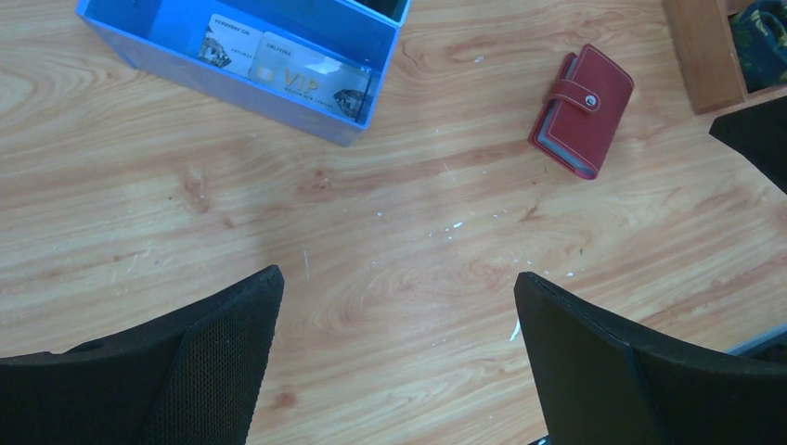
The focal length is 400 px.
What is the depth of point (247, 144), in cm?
30.4
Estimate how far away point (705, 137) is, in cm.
43.9
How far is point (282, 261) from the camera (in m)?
0.309
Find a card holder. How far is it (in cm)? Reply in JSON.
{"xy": [591, 90], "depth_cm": 36.5}
